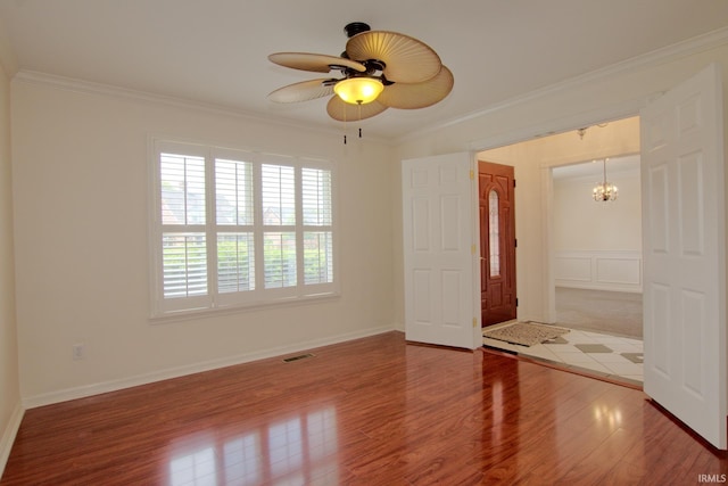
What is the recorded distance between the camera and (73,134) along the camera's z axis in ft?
10.4

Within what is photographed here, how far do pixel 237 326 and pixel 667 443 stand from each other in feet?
12.1

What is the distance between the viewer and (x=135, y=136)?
3445 millimetres

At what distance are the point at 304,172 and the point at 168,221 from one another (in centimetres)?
162

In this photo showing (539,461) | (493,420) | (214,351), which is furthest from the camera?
(214,351)

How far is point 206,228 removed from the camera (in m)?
3.76

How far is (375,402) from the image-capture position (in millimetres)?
2949

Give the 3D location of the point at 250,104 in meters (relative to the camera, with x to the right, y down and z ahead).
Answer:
(-1.18, -1.45, 3.82)

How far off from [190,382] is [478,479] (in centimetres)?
270

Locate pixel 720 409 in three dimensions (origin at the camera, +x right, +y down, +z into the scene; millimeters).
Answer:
(2108, 982, 2166)

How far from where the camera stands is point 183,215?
144 inches

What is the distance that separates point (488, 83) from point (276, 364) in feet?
11.5

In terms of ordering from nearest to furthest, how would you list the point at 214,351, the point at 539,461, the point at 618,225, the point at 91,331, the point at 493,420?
the point at 539,461
the point at 493,420
the point at 91,331
the point at 214,351
the point at 618,225

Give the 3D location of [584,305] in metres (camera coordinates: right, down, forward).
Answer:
(4.09, 1.16, 6.81)

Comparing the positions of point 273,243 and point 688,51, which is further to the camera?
point 273,243

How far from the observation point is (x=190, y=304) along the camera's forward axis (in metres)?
3.69

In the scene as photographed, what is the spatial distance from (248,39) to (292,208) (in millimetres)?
2064

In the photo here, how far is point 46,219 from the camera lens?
307 centimetres

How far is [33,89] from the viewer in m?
3.02

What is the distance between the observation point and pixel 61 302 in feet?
10.2

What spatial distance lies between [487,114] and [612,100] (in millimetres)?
1236

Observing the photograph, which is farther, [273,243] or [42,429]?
[273,243]

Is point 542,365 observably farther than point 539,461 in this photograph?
Yes
